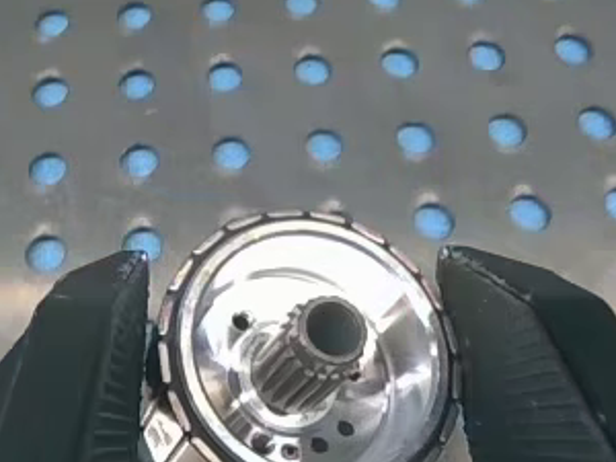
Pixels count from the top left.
distance from camera to the metal roller near (304, 391) (millimetres)? Leave out the unit. -> 93
For the surface at (21, 161) and the surface at (298, 385), whose distance to the camera is larger? -> surface at (21, 161)
Estimate how far from the lens the surface at (148, 370) is. (in millimetres) Leave out the unit. -> 97
What depth would a depth sensor at the camera report for the surface at (74, 31) (millimetres)? Leave out the unit. -> 161
Given the surface at (173, 187) and the surface at (534, 3), return the one farther from the camera. -> surface at (534, 3)
From where this photo was taken, how far away is the surface at (278, 159) (millimetres)? Leave out the unit. -> 153
